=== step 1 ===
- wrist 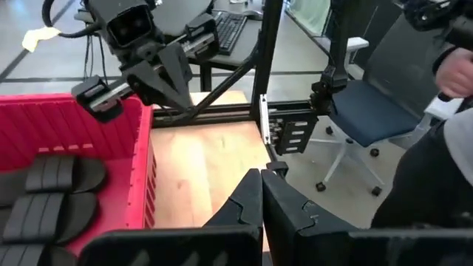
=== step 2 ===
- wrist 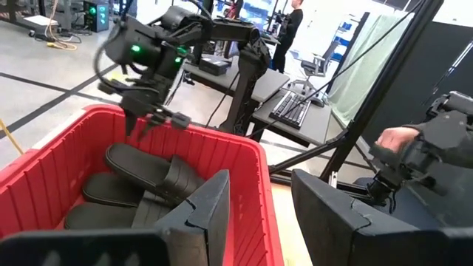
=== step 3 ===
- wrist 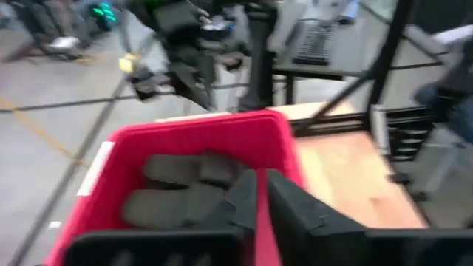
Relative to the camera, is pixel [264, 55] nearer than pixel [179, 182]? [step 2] no
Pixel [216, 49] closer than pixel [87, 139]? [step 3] yes
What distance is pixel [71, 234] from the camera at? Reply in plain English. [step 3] Relative to the camera, pixel [71, 234] sits at a depth of 41.0 cm.
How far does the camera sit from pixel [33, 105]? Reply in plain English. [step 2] The camera depth at pixel [33, 105] is 216.7 cm.
